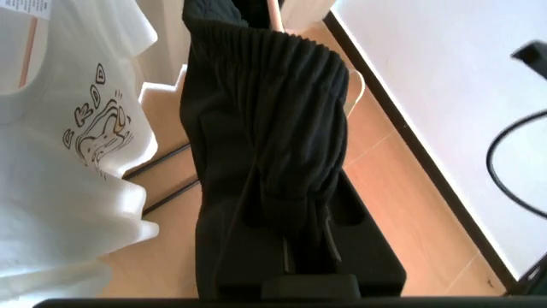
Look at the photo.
<question>How far into the scene is the spot at 408,52, counting from the camera in feet? No need to be exact.</question>
<answer>Estimated at 4 ft.</answer>
<question>How far into the scene is the spot at 404,192, counting from the camera in feet? No need to be exact.</question>
<answer>Estimated at 5 ft.</answer>
<question>How far into the scene is the spot at 144,136, counting from the camera in feet? No need to be exact.</question>
<answer>Estimated at 2 ft.</answer>
<question>How far into the scene is the spot at 377,104, counting from the camera in feet? No need to be exact.</question>
<answer>Estimated at 5 ft.</answer>
